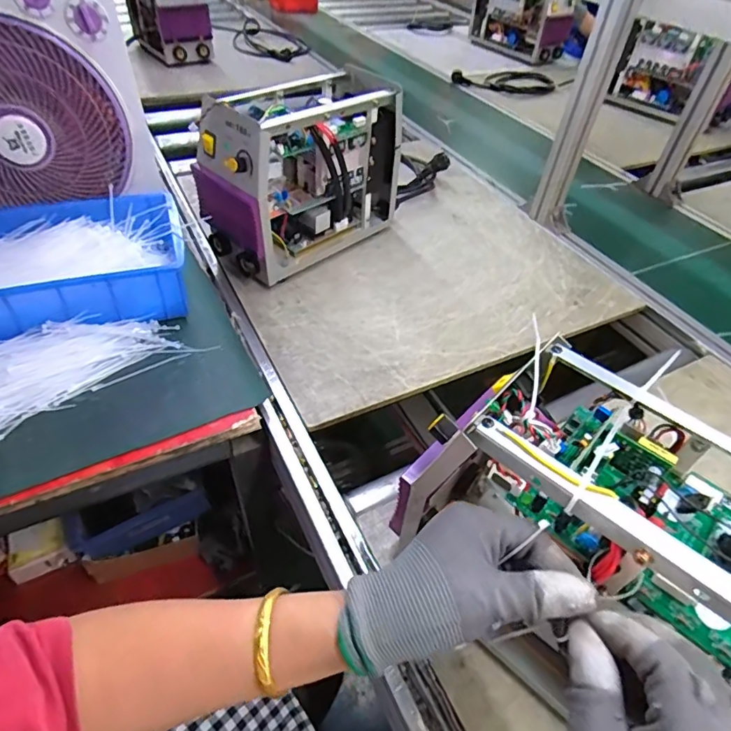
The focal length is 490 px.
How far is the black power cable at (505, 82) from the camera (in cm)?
157.9
